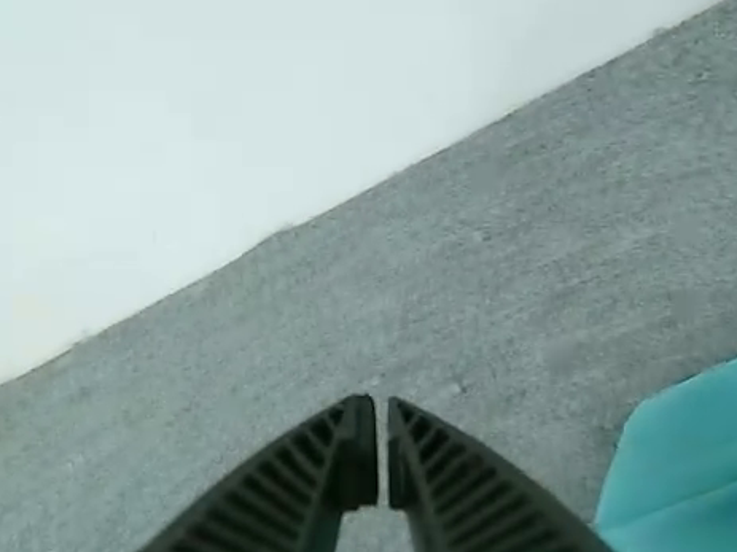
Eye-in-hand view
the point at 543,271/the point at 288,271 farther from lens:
point at 288,271
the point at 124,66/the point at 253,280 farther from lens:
point at 253,280
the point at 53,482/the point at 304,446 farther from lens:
point at 53,482
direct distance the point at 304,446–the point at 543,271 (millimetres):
324
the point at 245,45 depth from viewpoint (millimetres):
471
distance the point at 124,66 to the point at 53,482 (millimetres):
278
